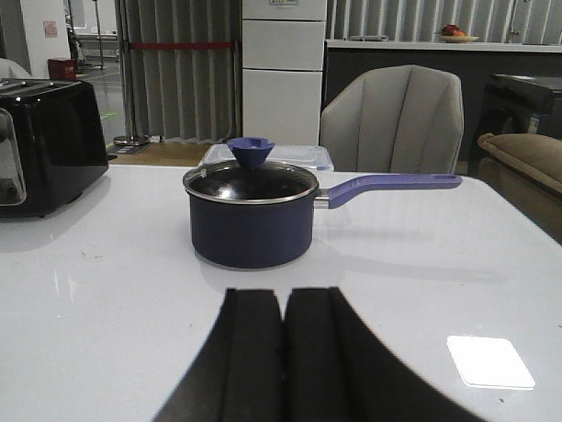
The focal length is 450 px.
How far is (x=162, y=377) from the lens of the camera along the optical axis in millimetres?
376

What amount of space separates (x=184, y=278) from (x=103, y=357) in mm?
141

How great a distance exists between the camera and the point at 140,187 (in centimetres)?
80.6

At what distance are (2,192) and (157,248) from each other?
0.243 meters

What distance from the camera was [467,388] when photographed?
0.376 metres

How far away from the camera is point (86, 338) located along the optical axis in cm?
41.7

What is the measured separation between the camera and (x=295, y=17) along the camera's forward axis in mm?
3091

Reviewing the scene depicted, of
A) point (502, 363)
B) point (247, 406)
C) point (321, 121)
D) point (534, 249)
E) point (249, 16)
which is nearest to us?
point (247, 406)

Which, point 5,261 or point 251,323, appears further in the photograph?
point 5,261

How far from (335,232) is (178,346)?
0.307 m

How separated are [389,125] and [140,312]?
51.25 inches

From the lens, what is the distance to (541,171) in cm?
136.0

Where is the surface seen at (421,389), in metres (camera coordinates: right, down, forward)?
(0.024, 0.031, 0.080)

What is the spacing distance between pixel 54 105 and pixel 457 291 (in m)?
0.599

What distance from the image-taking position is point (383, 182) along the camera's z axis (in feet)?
1.837

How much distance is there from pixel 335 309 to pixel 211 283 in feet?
1.375

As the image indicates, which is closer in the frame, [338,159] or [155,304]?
[155,304]

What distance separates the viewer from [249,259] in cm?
53.4

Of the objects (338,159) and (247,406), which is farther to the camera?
(338,159)

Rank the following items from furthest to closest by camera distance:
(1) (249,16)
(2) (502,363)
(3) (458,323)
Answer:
(1) (249,16) → (3) (458,323) → (2) (502,363)

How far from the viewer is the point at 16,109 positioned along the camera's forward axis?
0.592 metres

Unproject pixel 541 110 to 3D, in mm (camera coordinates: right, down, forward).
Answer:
(981, -378, 1727)

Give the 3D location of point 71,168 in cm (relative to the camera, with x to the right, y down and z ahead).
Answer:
(-32.6, -6.6, 70.1)
